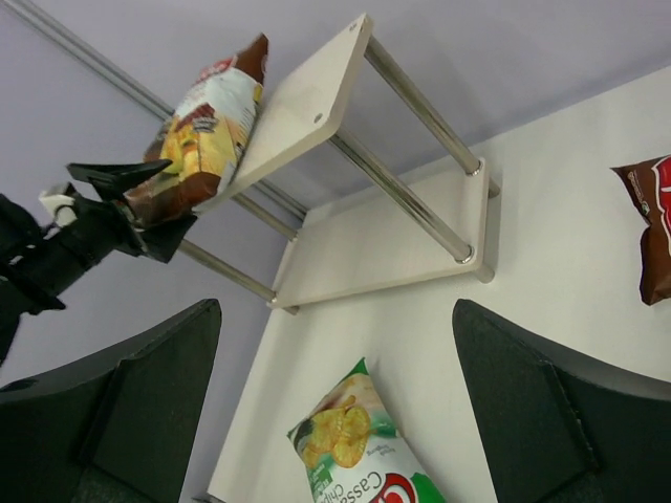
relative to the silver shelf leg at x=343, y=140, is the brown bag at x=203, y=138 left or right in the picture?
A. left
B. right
A. left
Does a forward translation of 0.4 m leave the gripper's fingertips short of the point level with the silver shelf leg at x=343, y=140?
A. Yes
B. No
B. No
